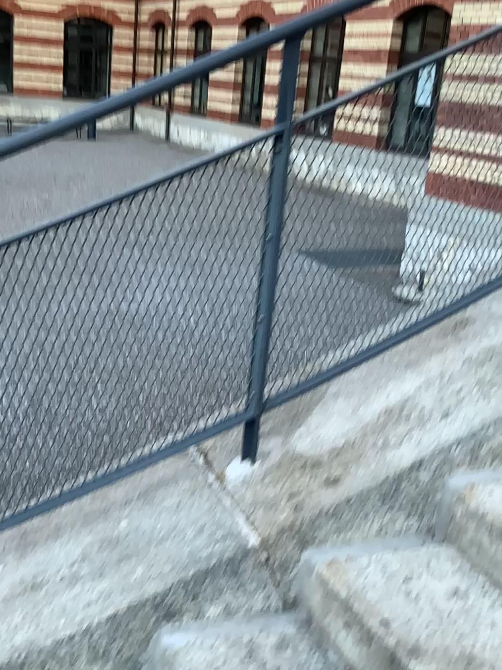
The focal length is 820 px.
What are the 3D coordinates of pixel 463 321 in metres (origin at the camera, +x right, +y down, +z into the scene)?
(0.57, -0.04, 2.27)

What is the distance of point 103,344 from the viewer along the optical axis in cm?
178

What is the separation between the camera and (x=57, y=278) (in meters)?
1.71

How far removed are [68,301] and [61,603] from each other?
0.64m

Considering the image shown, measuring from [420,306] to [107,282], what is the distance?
0.80m

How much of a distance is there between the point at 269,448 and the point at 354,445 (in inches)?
9.2

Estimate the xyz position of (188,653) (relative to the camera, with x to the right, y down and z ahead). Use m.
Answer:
(-0.13, 0.65, 1.68)

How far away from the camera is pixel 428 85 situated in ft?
6.08

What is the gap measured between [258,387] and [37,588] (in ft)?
2.21

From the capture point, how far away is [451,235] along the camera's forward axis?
202 cm

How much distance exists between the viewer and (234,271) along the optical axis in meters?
1.83

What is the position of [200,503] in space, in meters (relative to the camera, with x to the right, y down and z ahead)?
(-0.12, 0.39, 1.89)

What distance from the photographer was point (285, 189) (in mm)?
1797

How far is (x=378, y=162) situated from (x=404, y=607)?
0.95m

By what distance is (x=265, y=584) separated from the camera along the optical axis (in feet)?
5.74

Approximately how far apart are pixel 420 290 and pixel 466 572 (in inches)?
26.9

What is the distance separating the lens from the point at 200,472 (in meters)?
2.02

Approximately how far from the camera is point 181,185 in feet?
5.66
